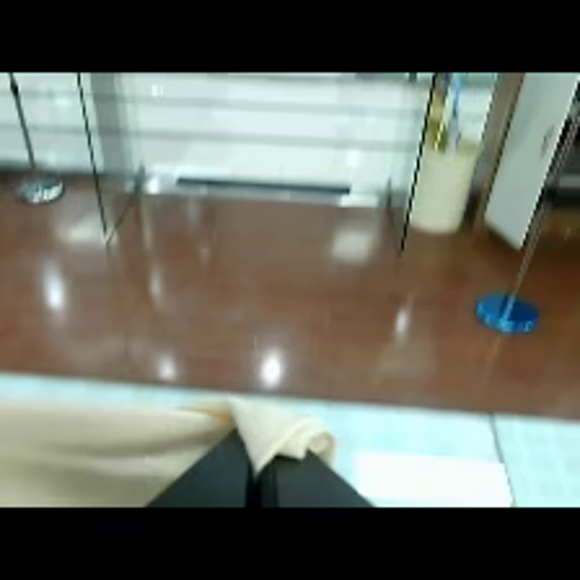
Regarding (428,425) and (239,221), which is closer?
(428,425)

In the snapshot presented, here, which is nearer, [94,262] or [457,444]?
[457,444]

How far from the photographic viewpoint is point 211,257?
1296 mm

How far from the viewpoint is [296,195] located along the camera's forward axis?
5.002 ft

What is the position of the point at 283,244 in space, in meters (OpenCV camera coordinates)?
(0.072, -0.176, 1.342)

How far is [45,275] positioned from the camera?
4.037 feet

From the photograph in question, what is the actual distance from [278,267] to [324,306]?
0.517 ft

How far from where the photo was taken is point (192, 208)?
1461 millimetres

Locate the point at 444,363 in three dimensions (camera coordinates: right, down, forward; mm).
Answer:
(341, 74, 1053)

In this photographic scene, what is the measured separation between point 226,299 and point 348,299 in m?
0.244

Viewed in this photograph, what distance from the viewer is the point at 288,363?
3.424 ft

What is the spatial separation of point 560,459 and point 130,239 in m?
0.950

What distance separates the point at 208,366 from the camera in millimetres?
1033

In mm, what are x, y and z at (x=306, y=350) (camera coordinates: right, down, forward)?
(99, 52, 1071)

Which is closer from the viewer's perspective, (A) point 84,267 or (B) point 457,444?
(B) point 457,444

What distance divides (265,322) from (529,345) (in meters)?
0.489

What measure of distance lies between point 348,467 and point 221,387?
0.825 feet

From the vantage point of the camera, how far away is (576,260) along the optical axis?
1.320 metres

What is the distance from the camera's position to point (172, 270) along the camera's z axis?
1.255 m

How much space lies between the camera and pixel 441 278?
125.5 centimetres

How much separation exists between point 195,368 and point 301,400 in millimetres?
193
